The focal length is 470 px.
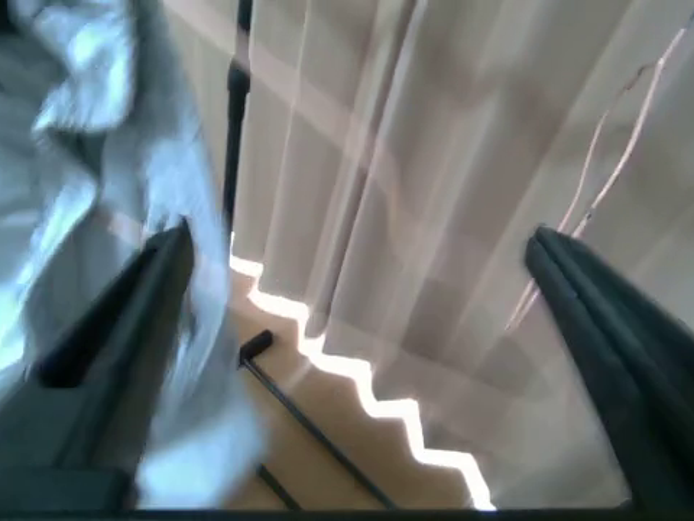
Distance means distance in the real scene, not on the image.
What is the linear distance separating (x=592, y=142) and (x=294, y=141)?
0.526 meters

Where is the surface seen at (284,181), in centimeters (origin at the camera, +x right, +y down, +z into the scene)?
(-13.4, -16.8, 99.5)

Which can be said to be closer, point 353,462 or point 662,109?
point 662,109

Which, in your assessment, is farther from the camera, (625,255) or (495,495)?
(495,495)

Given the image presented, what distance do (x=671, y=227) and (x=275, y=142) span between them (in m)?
0.688

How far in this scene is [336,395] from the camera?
1111 millimetres

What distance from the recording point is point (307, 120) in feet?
2.817

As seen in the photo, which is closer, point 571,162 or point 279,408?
point 571,162

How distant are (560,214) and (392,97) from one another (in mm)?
299

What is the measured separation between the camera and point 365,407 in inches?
43.41

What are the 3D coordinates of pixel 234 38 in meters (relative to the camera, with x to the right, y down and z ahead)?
(-0.208, -0.413, 0.859)

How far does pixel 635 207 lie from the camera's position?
1.953 feet

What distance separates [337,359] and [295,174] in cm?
48.7

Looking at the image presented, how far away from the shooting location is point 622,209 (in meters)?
0.606

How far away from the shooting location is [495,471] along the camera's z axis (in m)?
1.038

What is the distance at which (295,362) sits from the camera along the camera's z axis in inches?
45.45

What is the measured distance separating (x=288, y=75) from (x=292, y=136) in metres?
0.116

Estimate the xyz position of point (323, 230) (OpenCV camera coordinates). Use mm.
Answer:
(-50, -63, 995)

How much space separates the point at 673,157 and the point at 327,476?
0.837 m

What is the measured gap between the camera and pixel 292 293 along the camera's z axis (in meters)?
1.205

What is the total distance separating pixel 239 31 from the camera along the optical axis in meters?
0.837
